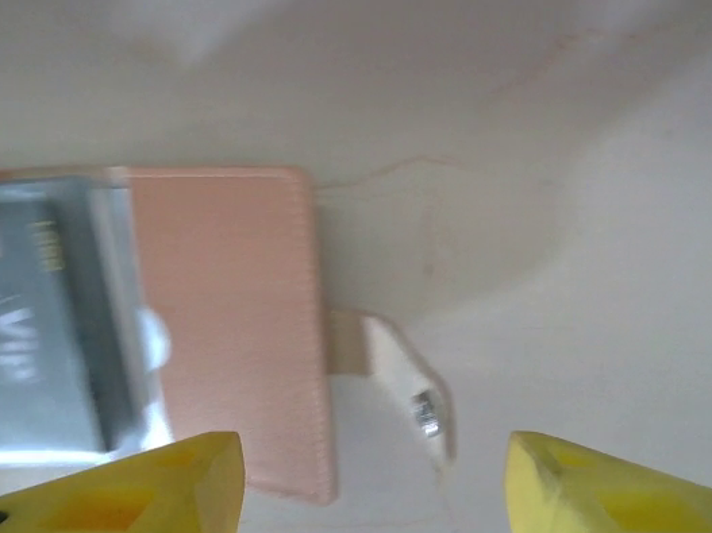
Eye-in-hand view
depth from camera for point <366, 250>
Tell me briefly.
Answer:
Relative to the camera, point <366, 250> sits at a depth of 16.7 cm.
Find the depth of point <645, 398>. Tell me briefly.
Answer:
The estimated depth of point <645, 398> from the camera is 17.8 cm.
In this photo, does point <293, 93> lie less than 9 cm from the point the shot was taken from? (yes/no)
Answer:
No.
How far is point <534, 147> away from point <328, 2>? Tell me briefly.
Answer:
The straight-line distance between point <534, 147> and point <328, 2> is 7.1 cm.
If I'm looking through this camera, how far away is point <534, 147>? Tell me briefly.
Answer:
From the viewpoint of this photo, point <534, 147> is 15.5 cm away.
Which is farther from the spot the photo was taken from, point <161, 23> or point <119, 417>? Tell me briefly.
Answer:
Of the two, point <161, 23> and point <119, 417>, the farther is point <119, 417>.
